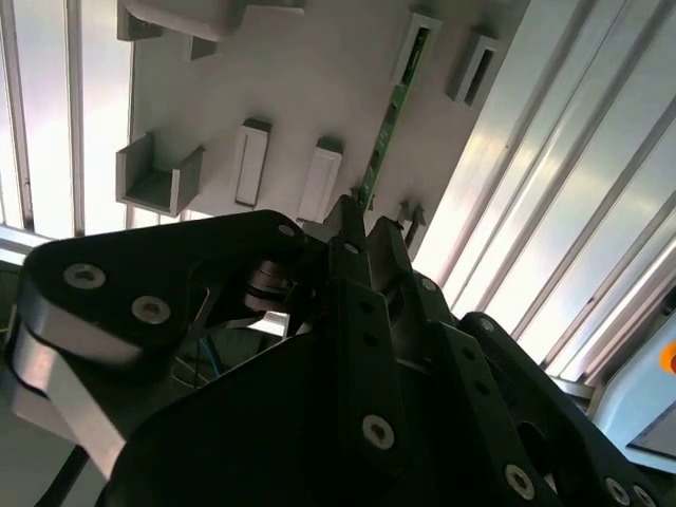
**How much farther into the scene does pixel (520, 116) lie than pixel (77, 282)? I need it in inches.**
7.3 inches

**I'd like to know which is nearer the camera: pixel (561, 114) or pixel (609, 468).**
pixel (609, 468)

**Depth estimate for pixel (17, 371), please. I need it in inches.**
3.1 inches

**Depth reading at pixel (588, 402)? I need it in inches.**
14.9 inches

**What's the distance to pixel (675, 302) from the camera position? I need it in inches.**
11.8 inches

